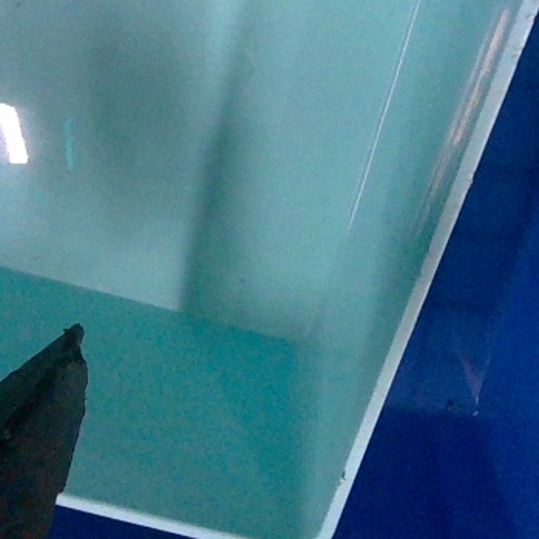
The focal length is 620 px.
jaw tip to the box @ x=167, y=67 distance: 15.4 centimeters
